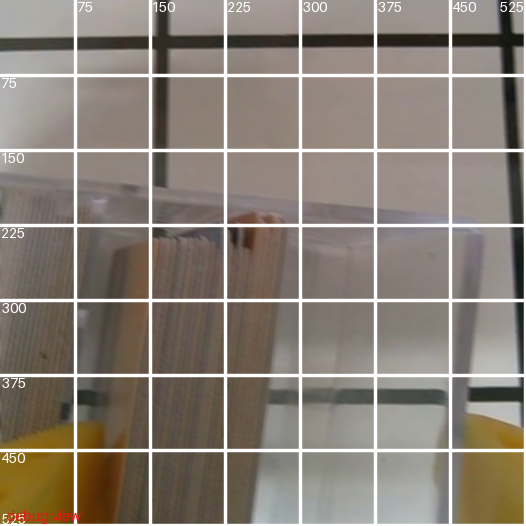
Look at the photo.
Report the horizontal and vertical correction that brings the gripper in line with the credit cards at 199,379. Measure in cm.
Left: 1.2 cm, then up: 1.6 cm
